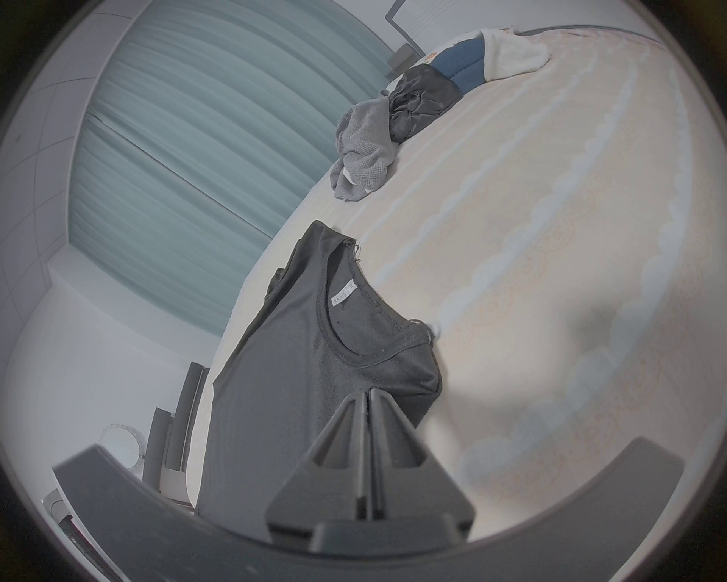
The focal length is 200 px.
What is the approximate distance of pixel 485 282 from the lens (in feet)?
0.347

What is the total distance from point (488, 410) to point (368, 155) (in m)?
0.351

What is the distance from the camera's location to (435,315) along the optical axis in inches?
4.80

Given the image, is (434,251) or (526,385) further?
(434,251)

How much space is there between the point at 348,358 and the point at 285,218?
1601 millimetres

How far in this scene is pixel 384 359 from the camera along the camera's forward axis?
121 mm

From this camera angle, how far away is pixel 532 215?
0.097 meters

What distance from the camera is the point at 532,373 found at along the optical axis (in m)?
0.067

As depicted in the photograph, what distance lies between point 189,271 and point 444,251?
2352mm

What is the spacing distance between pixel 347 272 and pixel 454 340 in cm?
14.4

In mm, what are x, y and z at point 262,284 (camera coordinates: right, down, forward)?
(-363, -23, 666)

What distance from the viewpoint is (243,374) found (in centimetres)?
34.3

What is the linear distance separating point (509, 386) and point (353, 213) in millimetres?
317

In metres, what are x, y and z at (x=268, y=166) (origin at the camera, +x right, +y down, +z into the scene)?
(-0.701, -0.923, 1.223)

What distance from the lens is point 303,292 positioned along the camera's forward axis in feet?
0.955

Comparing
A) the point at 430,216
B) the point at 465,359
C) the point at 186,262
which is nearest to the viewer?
the point at 465,359

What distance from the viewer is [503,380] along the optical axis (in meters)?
0.075

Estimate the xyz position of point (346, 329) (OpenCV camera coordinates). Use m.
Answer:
(-0.015, 0.035, 0.179)

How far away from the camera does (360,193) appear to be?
0.321m

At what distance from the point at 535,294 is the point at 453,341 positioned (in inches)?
2.02

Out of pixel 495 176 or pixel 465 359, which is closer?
pixel 465 359

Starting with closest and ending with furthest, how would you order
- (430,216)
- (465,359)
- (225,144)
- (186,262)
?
1. (465,359)
2. (430,216)
3. (225,144)
4. (186,262)

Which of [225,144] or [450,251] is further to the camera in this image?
[225,144]
